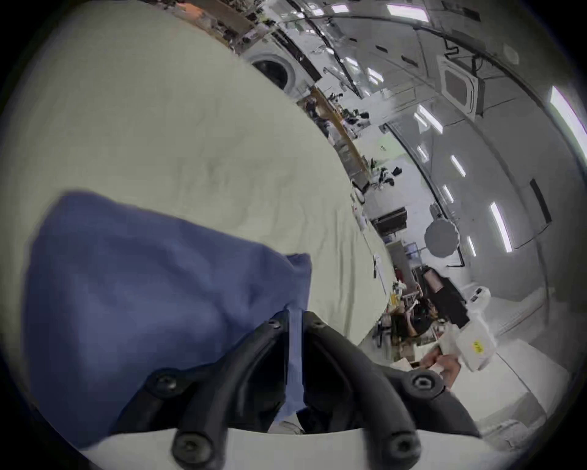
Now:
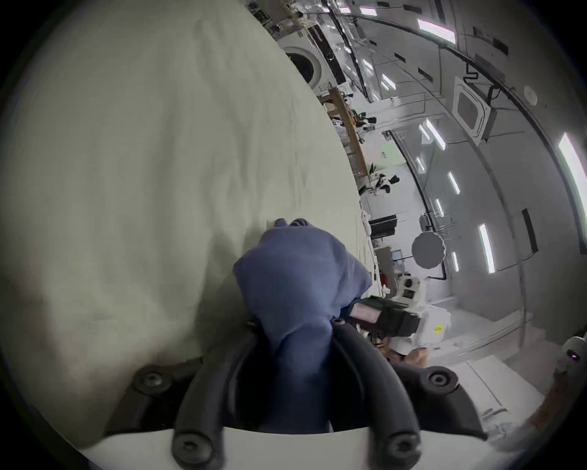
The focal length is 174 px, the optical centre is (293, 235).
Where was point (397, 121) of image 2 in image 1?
[391, 112]
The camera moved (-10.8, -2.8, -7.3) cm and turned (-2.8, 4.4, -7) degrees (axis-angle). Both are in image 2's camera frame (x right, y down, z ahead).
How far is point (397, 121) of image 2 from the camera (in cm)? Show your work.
Same point in image 1: (391, 112)
Lens distortion: too large to triangulate
Estimated depth ≈ 508.7 cm
